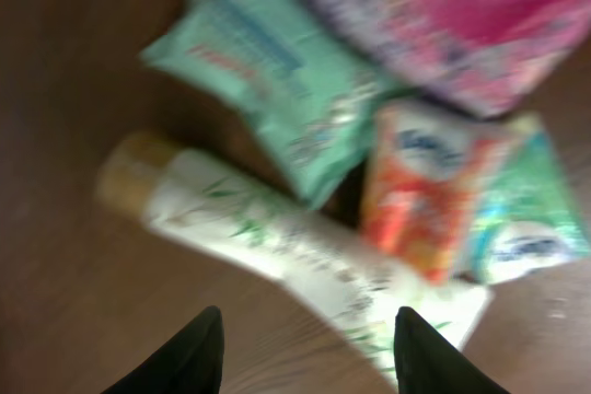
What lateral and vertical jog brings the TCP onto the line toward the orange packet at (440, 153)? Tell me briefly.

5.5cm to the right and 2.7cm up, roughly.

What is the forward (approach-axis) distance from the jaw tips to the orange packet? Tell me briefly.

6.6cm ahead.

